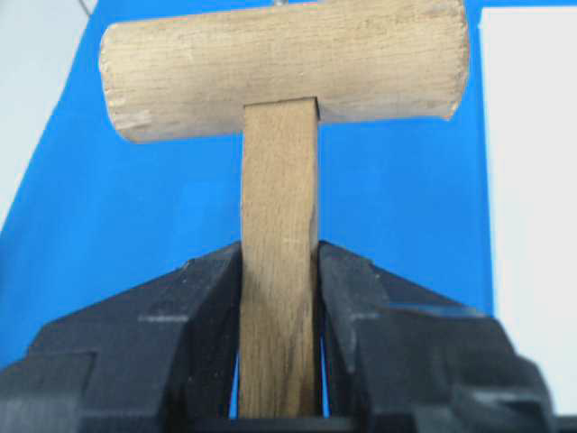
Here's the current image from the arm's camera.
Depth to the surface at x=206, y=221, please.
Around 34.4 centimetres

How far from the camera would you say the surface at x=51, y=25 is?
Around 48.2 centimetres

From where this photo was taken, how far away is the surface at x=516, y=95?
Around 34.8 centimetres

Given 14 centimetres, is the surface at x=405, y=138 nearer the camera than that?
Nope

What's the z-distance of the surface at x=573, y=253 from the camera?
Around 29.4 centimetres

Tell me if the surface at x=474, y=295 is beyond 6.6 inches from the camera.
Yep

